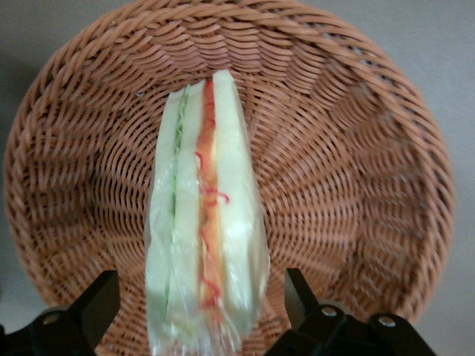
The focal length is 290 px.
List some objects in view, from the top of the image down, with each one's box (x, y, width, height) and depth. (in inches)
1. brown wicker basket: [4, 0, 449, 356], 8.3 in
2. wrapped sandwich: [145, 70, 124, 285], 5.0 in

